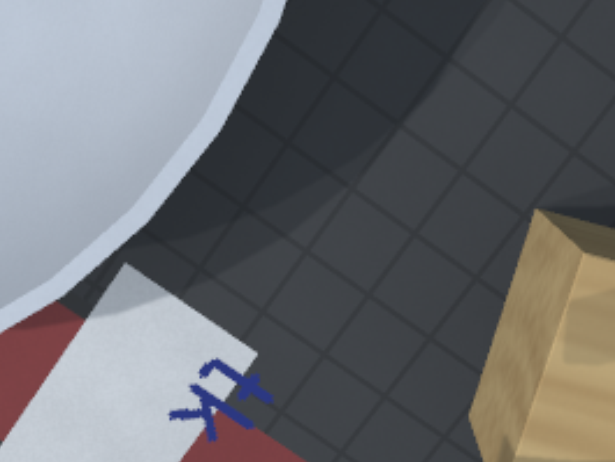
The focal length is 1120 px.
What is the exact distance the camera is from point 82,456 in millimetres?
222

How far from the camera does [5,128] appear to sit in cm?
19.4

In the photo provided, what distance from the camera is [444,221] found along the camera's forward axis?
0.212 metres

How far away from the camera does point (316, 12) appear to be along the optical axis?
0.206 metres

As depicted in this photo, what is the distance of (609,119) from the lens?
20.8 cm

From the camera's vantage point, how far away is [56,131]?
0.620 feet

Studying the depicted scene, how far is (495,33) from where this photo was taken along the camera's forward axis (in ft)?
0.675

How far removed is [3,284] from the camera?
172 millimetres
